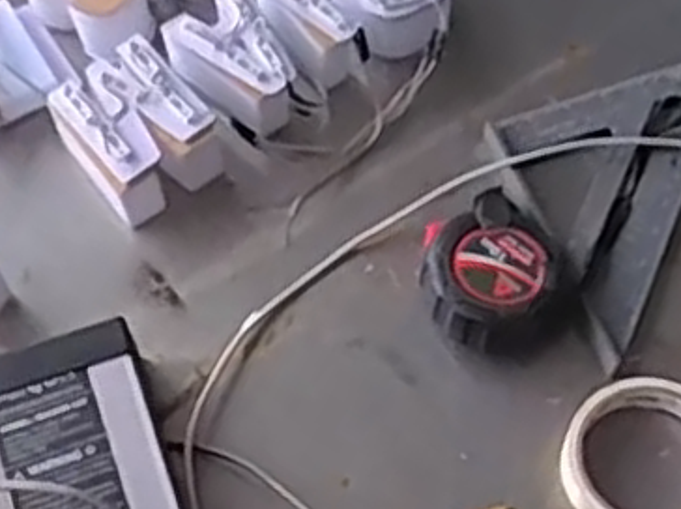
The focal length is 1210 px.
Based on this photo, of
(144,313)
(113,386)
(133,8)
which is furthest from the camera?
(133,8)

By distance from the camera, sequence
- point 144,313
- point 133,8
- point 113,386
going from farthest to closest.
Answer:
1. point 133,8
2. point 144,313
3. point 113,386

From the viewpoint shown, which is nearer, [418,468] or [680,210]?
[418,468]

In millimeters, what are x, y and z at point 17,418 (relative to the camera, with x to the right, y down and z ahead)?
(-172, 87, 638)

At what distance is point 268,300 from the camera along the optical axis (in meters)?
0.72

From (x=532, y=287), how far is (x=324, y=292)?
4.84 inches

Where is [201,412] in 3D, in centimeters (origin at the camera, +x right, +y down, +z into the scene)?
(-7.9, 9.0, 68.5)

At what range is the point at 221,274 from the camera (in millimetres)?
733

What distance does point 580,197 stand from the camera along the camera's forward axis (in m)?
0.74

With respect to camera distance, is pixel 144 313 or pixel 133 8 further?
pixel 133 8

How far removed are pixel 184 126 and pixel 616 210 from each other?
267 mm

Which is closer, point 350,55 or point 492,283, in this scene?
point 492,283

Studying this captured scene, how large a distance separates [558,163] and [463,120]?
7.7 centimetres

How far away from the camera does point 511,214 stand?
0.73m

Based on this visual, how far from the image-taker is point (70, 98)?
0.74 meters

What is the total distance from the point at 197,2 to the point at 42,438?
12.85 inches

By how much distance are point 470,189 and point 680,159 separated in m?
0.14

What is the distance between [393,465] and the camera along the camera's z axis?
2.204 ft

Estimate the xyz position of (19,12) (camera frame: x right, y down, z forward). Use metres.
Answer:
(-0.214, -0.161, 0.822)

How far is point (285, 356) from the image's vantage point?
70.4 centimetres

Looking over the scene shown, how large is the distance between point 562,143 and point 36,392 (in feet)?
1.15

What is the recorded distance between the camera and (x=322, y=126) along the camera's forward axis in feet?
2.57

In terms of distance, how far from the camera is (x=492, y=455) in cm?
66.9
